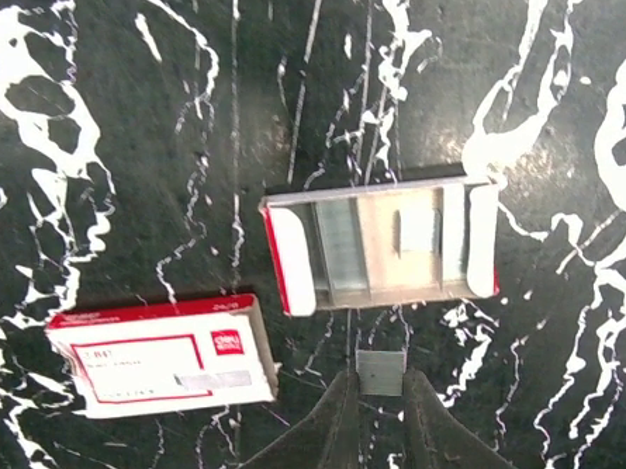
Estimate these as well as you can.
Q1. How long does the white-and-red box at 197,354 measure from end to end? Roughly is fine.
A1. approximately 7 cm

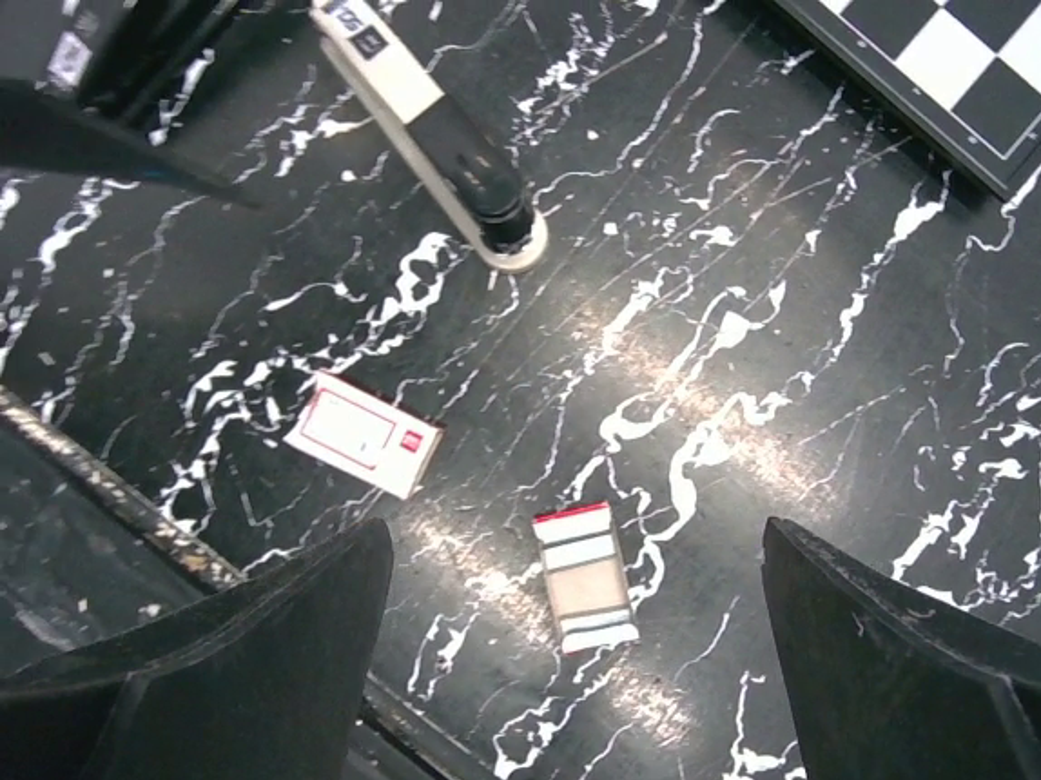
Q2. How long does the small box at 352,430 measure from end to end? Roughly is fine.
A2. approximately 7 cm

